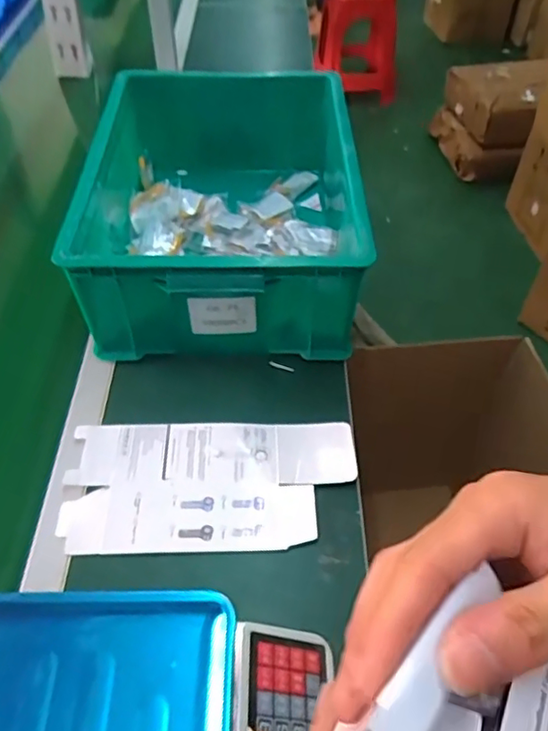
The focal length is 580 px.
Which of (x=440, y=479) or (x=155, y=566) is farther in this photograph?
(x=440, y=479)

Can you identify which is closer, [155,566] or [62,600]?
[62,600]

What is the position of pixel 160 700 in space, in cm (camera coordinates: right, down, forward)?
(-8.3, 24.3, 42.4)

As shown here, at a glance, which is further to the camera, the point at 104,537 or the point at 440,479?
the point at 440,479

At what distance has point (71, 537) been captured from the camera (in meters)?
0.60

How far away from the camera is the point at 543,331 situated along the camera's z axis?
6.036 feet

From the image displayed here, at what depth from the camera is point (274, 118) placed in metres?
1.01

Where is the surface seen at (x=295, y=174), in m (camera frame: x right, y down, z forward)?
(0.038, -0.338, 1.026)

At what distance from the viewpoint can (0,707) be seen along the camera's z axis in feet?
1.36

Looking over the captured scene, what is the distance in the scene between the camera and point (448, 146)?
2.56m

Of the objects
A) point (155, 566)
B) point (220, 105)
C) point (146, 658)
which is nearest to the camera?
point (146, 658)

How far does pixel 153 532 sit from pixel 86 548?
0.07 m

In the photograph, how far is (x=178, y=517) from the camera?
61.2 cm

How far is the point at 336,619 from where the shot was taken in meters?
0.57

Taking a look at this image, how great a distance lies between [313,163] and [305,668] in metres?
0.83

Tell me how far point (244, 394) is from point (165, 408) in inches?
4.29

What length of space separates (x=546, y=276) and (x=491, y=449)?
26.35 inches

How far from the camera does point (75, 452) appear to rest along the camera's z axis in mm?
661

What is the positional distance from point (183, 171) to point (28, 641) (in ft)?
2.78

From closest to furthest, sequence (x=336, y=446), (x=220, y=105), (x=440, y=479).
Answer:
(x=336, y=446), (x=220, y=105), (x=440, y=479)

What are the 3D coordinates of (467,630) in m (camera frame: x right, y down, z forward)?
(0.058, 0.079, 0.174)

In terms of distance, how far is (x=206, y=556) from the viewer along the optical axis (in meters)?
0.59

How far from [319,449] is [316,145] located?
1.959 ft
